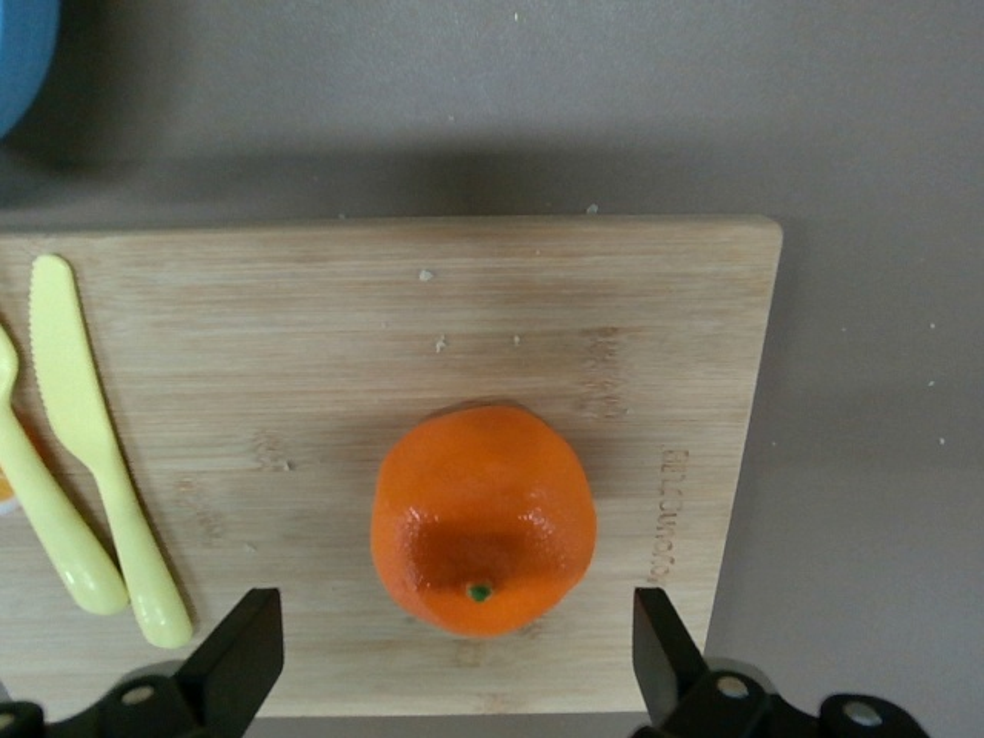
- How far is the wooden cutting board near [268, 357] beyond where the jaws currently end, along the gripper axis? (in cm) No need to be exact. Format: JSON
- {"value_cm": 5}
